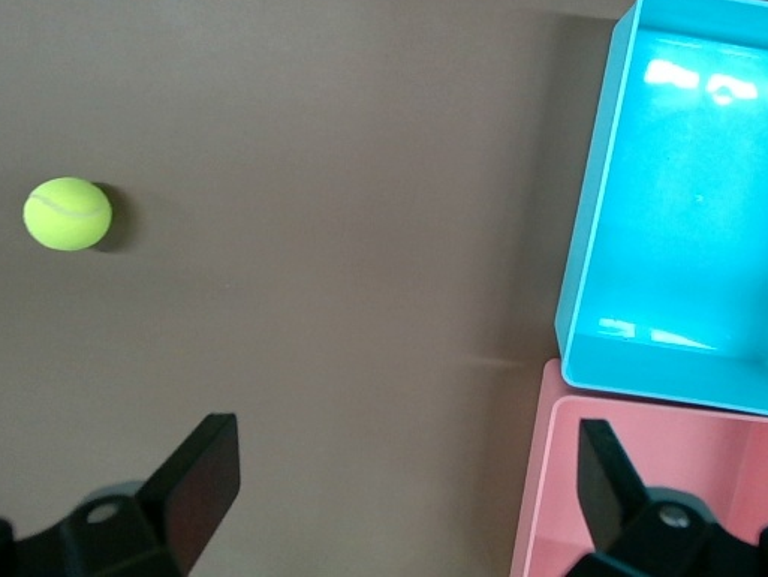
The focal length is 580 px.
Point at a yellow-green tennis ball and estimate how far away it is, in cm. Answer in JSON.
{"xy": [66, 213], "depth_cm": 50.0}
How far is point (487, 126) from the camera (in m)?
0.545
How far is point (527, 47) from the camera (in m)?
0.532
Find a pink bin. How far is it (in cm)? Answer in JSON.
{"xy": [755, 468], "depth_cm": 58.5}
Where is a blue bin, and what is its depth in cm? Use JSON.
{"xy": [755, 156], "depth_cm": 55.0}
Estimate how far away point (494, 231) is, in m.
0.561
